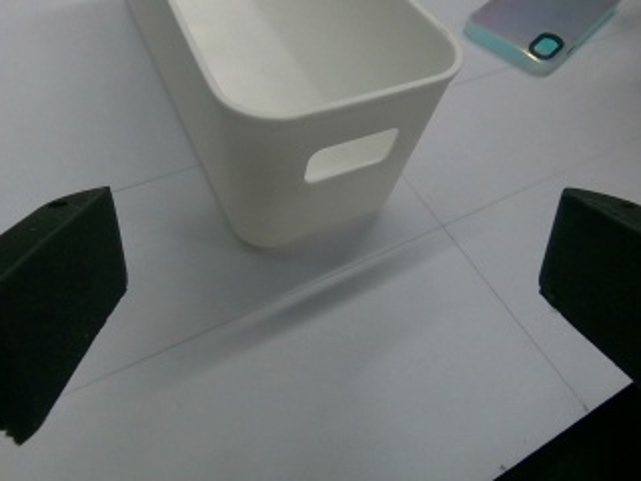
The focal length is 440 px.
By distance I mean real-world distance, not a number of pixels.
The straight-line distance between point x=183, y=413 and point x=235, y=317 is 46 mm.
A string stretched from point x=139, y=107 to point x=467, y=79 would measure 223 mm.
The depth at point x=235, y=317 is 199 mm.
